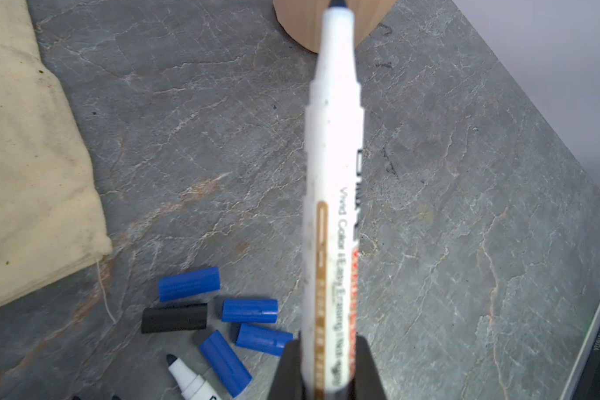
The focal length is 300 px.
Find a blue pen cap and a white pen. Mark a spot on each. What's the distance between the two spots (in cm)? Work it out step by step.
Blue pen cap: at (253, 311), depth ≈ 18.6 cm
White pen: at (329, 397), depth ≈ 6.3 cm
Difference across the image ≈ 5.3 cm
Depth difference = 18.6 − 6.3 = 12.3 cm
Straight-line distance = √(difference across the image² + depth difference²) = √(5.3² + 12.3²) = 13.4 cm
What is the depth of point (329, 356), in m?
0.061
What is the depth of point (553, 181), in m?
0.411
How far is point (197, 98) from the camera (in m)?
0.245
